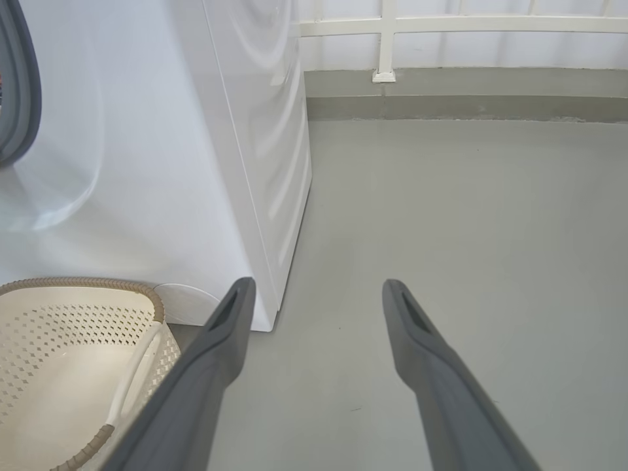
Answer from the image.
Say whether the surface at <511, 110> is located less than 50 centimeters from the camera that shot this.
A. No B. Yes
A

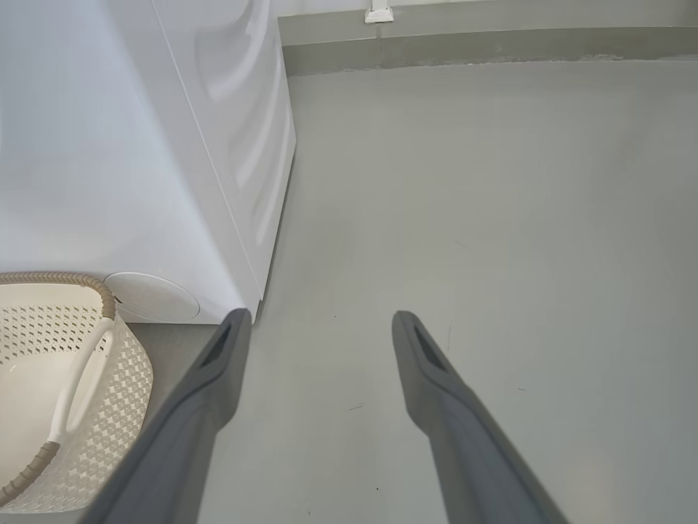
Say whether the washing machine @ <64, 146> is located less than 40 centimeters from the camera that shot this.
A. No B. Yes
B

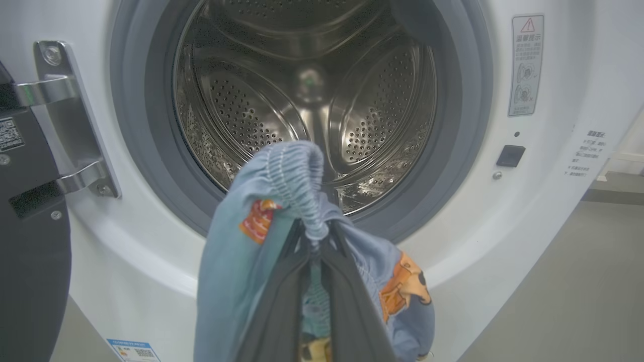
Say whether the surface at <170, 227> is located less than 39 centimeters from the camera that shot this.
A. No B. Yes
B

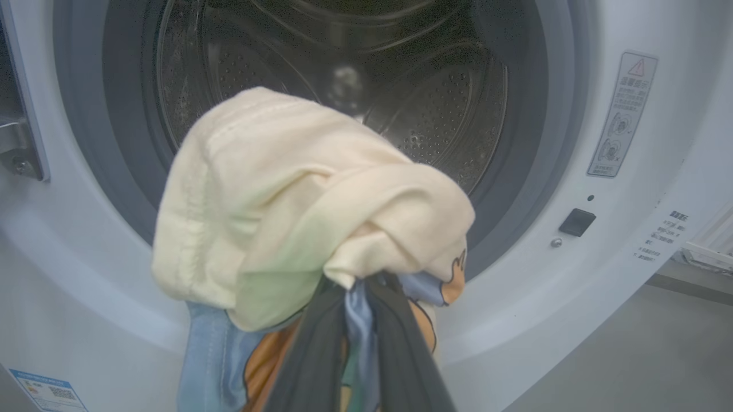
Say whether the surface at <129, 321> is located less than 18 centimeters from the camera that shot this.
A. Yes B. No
B

